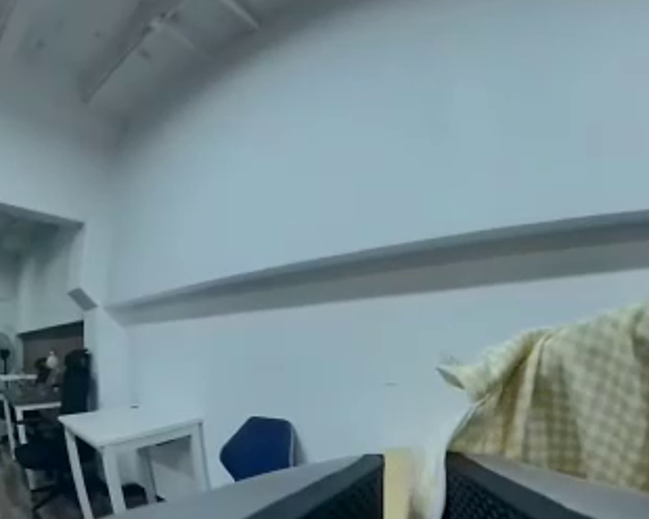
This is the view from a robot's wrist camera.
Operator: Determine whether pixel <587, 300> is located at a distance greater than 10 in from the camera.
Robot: yes
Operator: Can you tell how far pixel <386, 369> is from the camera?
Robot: 45.7 in
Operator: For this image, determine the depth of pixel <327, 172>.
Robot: 51.1 in
